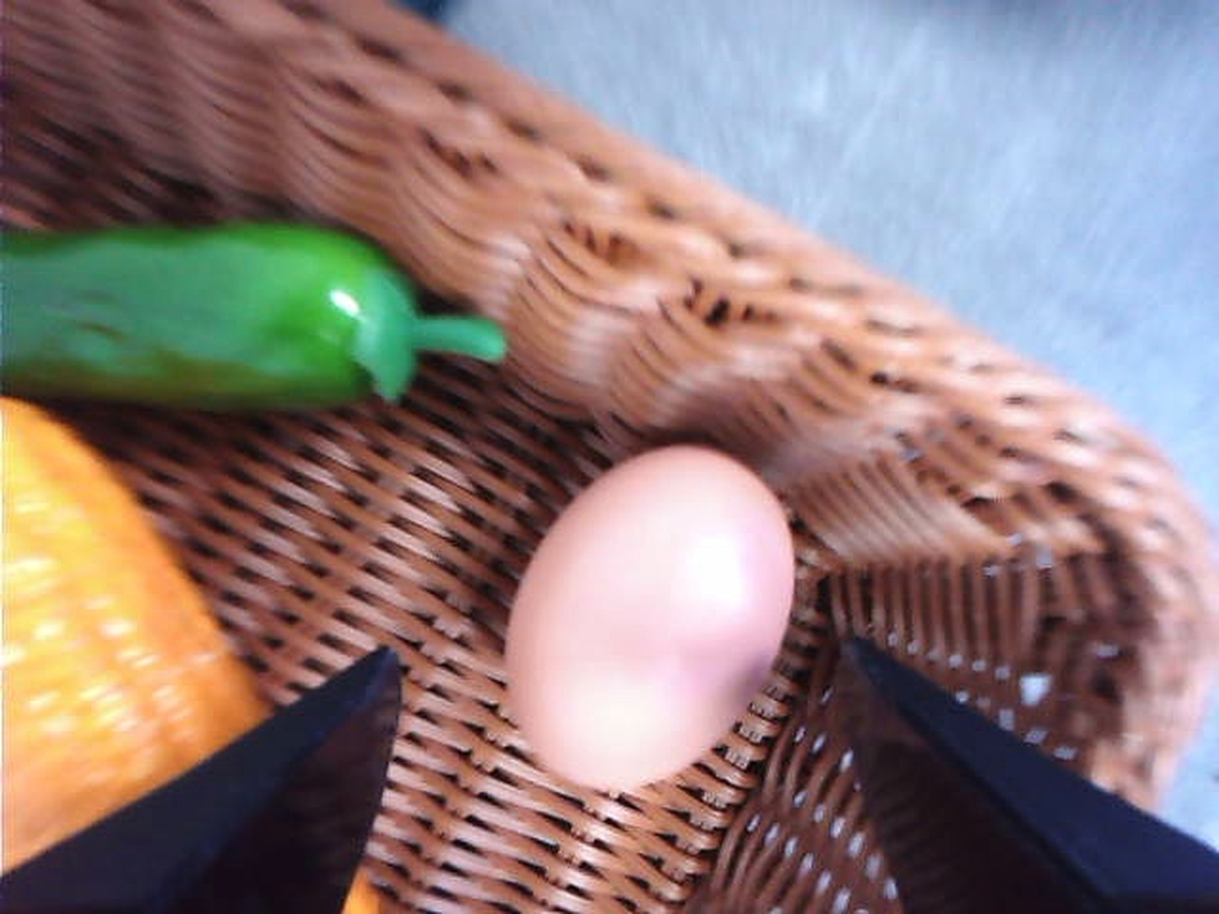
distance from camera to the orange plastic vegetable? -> Approximately 132 millimetres.
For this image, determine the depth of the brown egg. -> Approximately 133 millimetres.
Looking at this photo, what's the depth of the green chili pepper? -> Approximately 134 millimetres.
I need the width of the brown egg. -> Approximately 43 millimetres.
